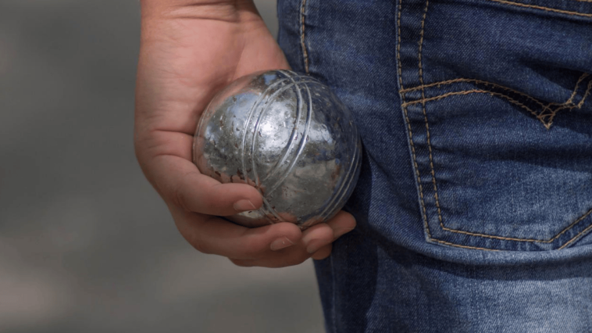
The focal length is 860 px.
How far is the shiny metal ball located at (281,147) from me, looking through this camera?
14.7 in.

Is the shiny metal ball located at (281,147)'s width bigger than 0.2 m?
No.

